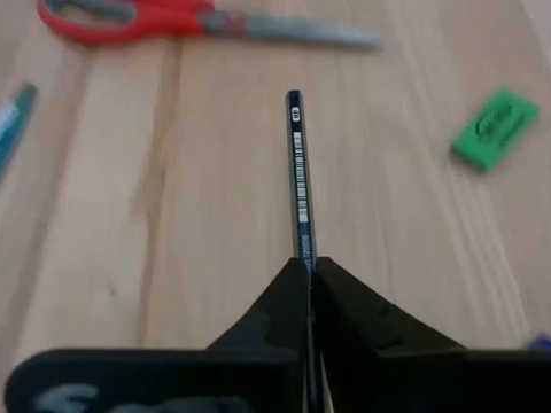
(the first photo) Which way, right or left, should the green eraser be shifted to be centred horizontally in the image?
left
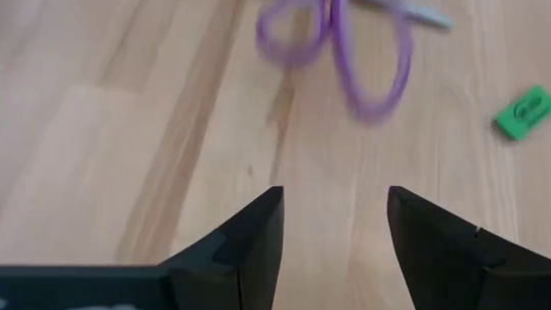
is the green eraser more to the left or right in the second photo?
right
